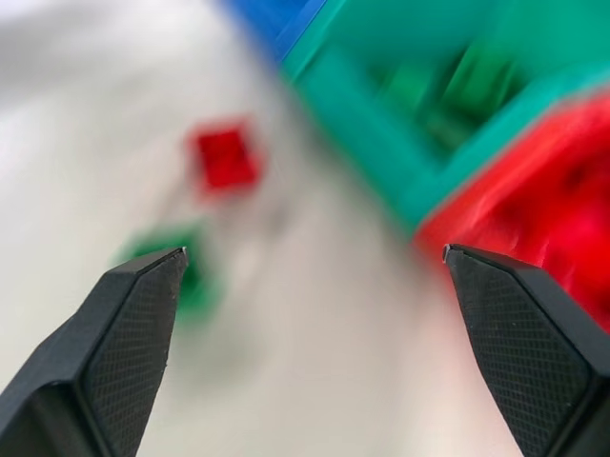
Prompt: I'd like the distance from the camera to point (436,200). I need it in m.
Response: 0.142 m.

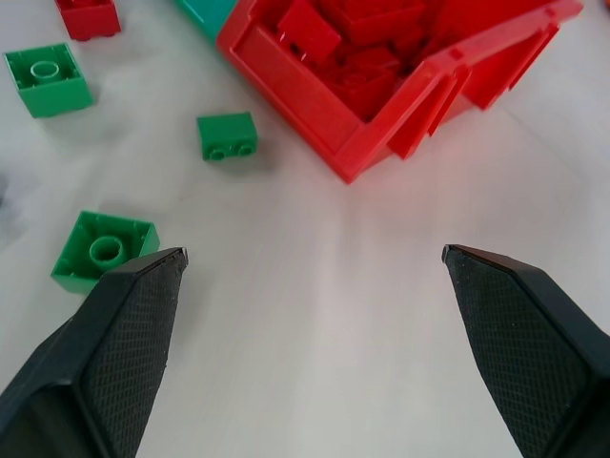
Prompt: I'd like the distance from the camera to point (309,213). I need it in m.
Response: 0.205 m.

